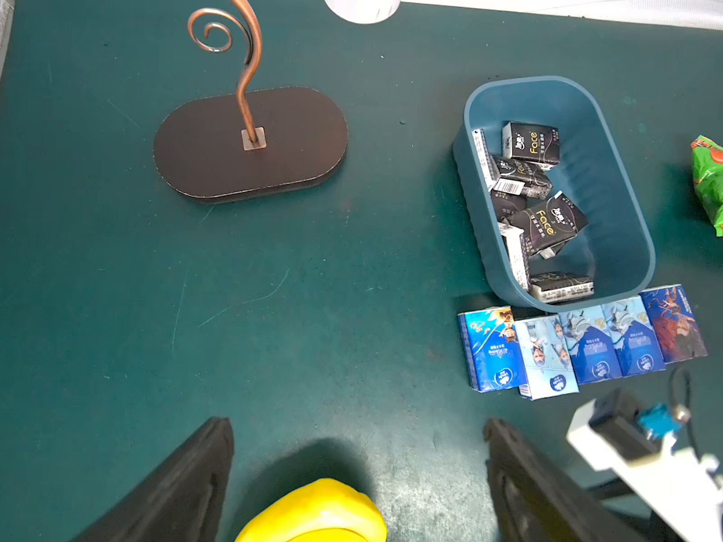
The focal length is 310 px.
[request] Give the distance from the end effector fingertips to the box at 665,301.
A: 18.9 cm
B: 41.3 cm
[reply] B: 41.3 cm
